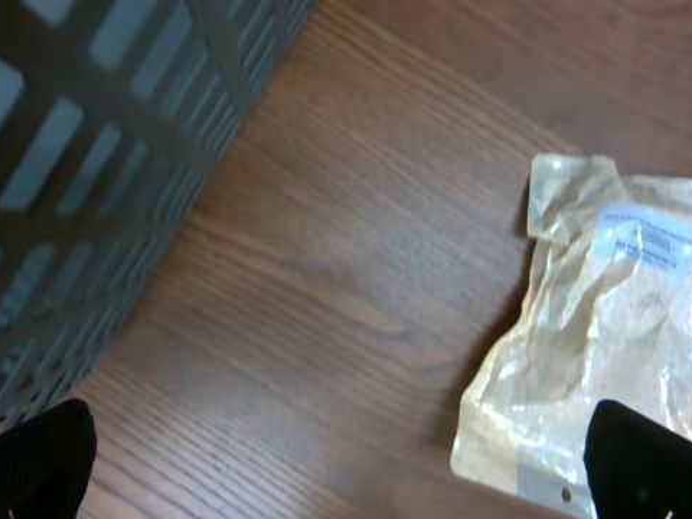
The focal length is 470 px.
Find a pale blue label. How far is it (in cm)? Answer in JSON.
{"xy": [649, 238], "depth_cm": 28.0}
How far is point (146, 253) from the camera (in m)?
0.271
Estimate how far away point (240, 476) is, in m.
0.318
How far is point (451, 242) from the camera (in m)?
0.313
